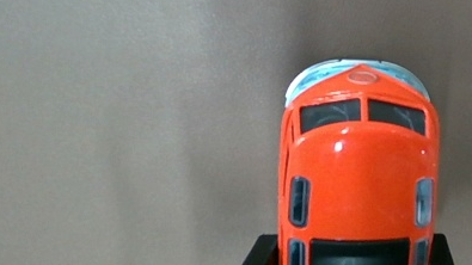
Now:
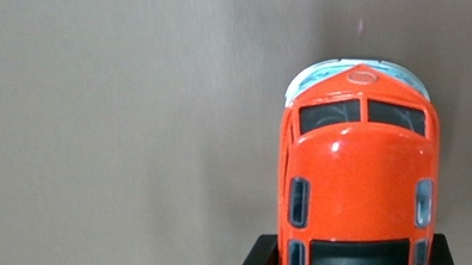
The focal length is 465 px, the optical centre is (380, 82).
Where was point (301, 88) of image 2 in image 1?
moved
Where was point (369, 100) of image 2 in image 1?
moved
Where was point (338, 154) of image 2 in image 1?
moved
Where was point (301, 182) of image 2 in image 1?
moved
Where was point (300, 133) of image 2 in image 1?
moved
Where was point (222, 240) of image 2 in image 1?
out of view
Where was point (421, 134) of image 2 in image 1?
moved
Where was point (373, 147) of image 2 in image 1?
moved
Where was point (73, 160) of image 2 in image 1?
out of view
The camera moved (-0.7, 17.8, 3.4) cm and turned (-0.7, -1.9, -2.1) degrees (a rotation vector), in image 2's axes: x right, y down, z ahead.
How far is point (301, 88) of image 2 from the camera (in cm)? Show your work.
Same point in image 1: it moved, so can't triangulate
Depth: about 14.3 cm
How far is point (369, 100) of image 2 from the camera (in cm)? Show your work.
Same point in image 1: it moved, so can't triangulate
Depth: about 13.0 cm
